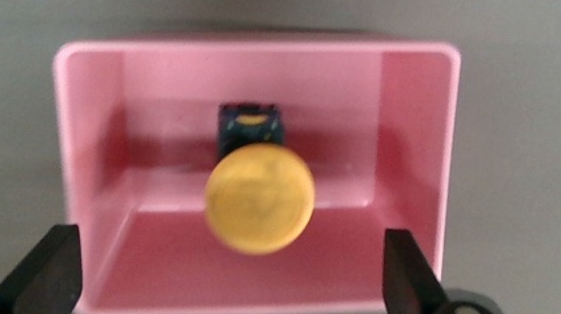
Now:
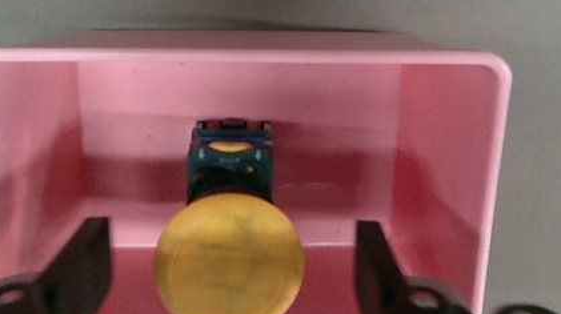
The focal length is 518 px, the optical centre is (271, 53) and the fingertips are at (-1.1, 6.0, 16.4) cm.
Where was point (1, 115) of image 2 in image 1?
[85, 95]
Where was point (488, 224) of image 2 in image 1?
[445, 184]
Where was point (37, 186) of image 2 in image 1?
[101, 154]
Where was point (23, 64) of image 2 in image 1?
[102, 54]
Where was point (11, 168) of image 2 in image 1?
[89, 137]
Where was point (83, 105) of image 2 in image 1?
[127, 92]
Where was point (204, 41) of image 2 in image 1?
[229, 37]
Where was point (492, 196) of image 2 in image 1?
[448, 160]
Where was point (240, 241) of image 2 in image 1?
[269, 178]
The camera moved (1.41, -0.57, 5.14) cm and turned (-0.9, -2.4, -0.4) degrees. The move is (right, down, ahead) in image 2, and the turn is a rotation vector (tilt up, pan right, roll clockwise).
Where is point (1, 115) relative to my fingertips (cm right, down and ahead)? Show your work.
Same point in image 1: (85, 95)
Lens distortion: small
Without the rotation = (85, 95) rotated by (0.9, 2.4, 0.4) degrees = (109, 85)
Parallax in x = 109 − 1 = 108 px
Pixels from centre = 109 − 271 = -162 px
Depth = (focal length × move right − pixels from centre × move ahead) / parallax = (518 × 1.41 − (-162) × 5.14) / 108 = (730.38 − (-832.68)) / 108 = 1563.06 / 108 = 14.5 cm
Right of the camera = (x − centre x) × depth / focal length = (1 − 271) × 14.5 / 518 = -7.6 cm
Down from the camera = (y − centre y) × depth / focal length = (115 − 53) × 14.5 / 518 = 1.7 cm
Offset = (right, down, depth) − fingertips = (-7.6, 1.7, 14.5) − (-1.1, 6.0, 16.4) = (-6.5, -4.3, -1.9) cm
Between the fingers? no
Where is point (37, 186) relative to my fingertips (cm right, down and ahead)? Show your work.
Same point in image 1: (101, 154)
Lens distortion: small
Without the rotation = (101, 154) rotated by (0.9, 2.4, 0.4) degrees = (125, 143)
Parallax in x = 125 − 37 = 88 px
Pixels from centre = 125 − 271 = -146 px
Depth = (focal length × move right − pixels from centre × move ahead) / parallax = (518 × 1.41 − (-146) × 5.14) / 88 = (730.38 − (-750.44)) / 88 = 1480.82 / 88 = 16.8 cm
Right of the camera = (x − centre x) × depth / focal length = (37 − 271) × 16.8 / 518 = -7.6 cm
Down from the camera = (y − centre y) × depth / focal length = (186 − 53) × 16.8 / 518 = 4.3 cm
Offset = (right, down, depth) − fingertips = (-7.6, 4.3, 16.8) − (-1.1, 6.0, 16.4) = (-6.5, -1.7, 0.4) cm
Between the fingers? no
